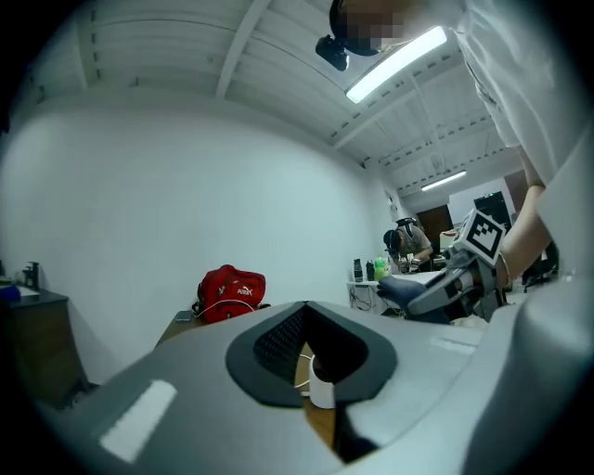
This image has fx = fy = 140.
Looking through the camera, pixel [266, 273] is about 0.99 metres away.
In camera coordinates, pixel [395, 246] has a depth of 1.38 metres.
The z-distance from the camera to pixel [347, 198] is 1.84 metres.
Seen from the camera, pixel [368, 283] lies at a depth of 1.32 metres.
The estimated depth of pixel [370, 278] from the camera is 1.39 metres.
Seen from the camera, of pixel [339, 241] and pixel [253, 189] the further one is pixel [339, 241].
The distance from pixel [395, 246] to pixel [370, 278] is 0.46 metres.
